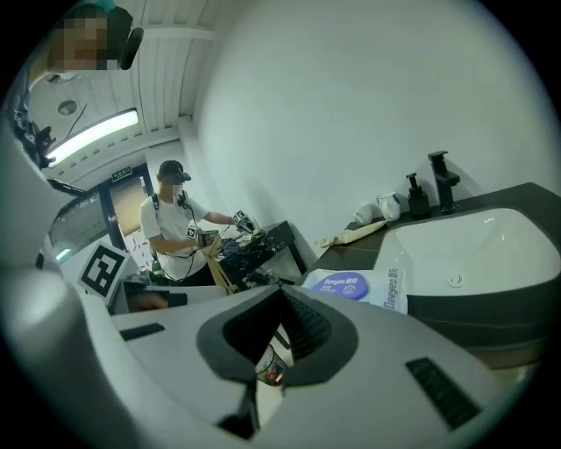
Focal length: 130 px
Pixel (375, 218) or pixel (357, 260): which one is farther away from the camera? pixel (375, 218)
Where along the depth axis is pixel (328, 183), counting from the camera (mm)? around 578 millimetres
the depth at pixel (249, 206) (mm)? around 1212 millimetres
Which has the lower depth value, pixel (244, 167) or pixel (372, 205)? pixel (372, 205)
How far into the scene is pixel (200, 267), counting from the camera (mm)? around 921 millimetres
